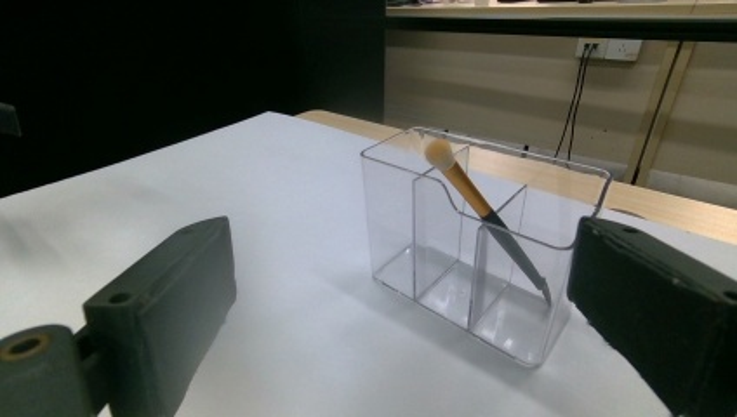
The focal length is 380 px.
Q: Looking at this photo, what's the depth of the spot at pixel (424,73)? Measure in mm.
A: 1664 mm
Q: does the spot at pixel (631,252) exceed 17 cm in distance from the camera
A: no
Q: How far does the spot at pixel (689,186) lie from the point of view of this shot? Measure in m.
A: 1.226 m
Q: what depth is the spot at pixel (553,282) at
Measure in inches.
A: 6.9 in
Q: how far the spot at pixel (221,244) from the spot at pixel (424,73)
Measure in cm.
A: 171.9 cm
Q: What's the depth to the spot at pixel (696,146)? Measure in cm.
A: 116.5 cm
